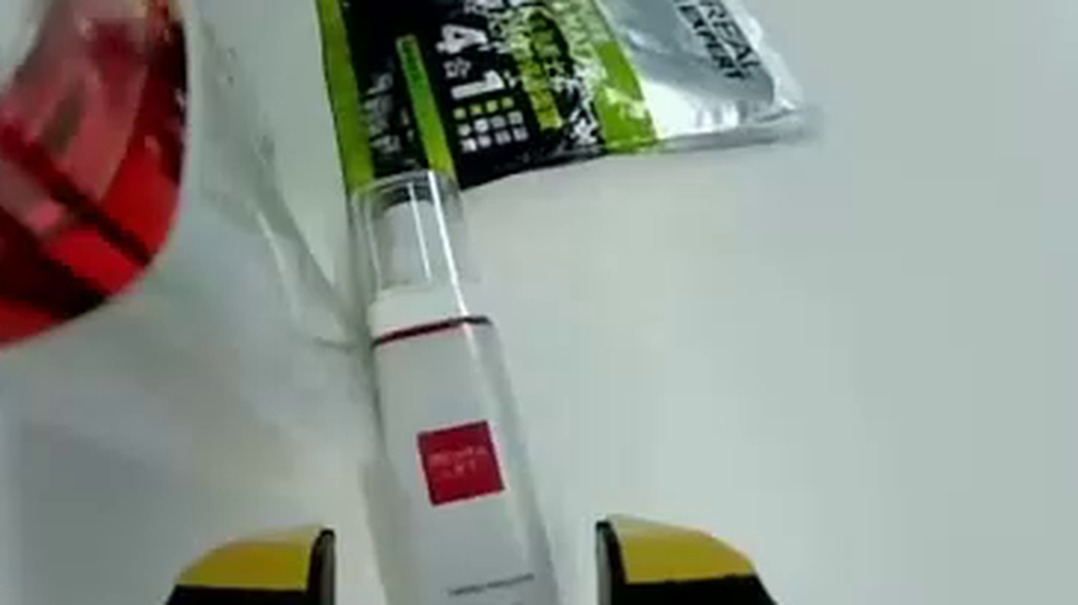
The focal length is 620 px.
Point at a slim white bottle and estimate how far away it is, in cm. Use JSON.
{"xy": [471, 532], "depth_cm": 11.2}
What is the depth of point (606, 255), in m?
0.17
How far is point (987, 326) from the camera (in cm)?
15.4
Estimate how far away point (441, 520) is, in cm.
11.3
